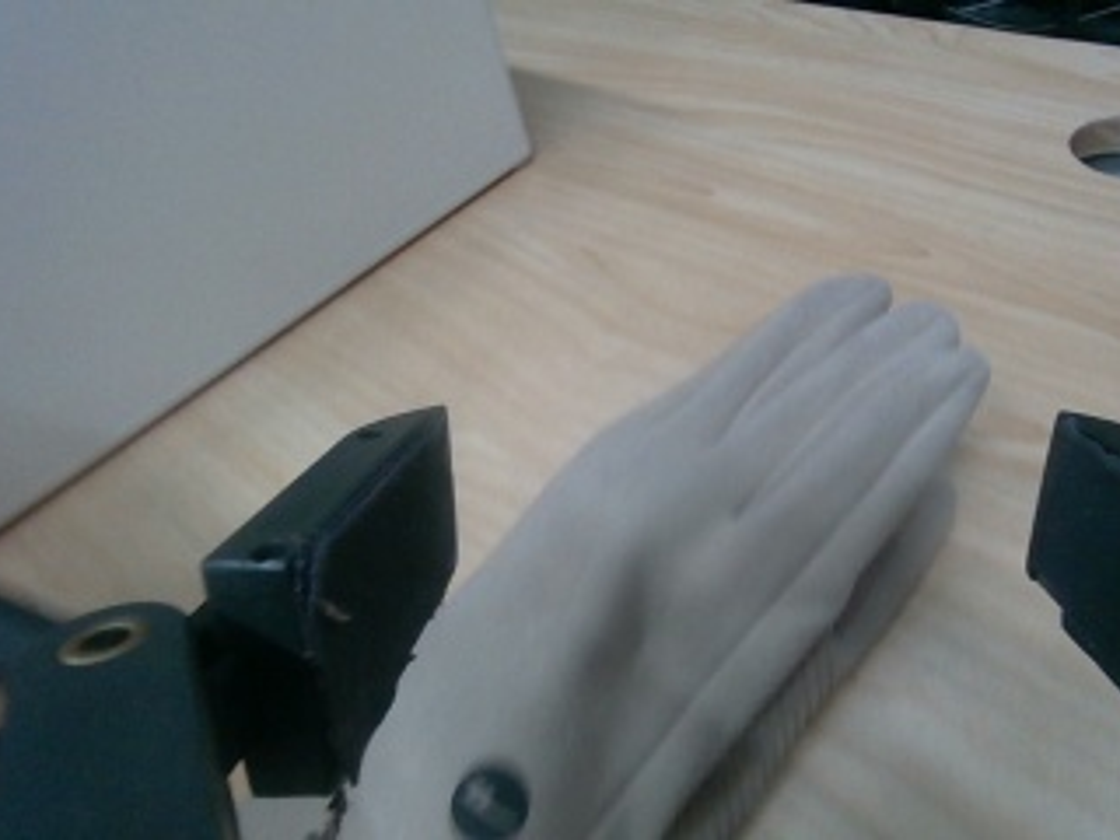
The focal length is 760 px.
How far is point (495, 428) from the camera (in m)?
0.256
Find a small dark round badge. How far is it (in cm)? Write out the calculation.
Pixel: (491, 796)
Endpoints: (453, 803), (526, 803)
Size in the image = 526 − 453 = 73 px
True size ≈ 1.4 cm
Depth = focal length × true size / size in the image = 760 × 1.4 / 73 = 14.6 cm
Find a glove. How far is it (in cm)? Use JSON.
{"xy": [645, 642], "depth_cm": 17.0}
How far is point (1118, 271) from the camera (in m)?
0.264
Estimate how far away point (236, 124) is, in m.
0.260
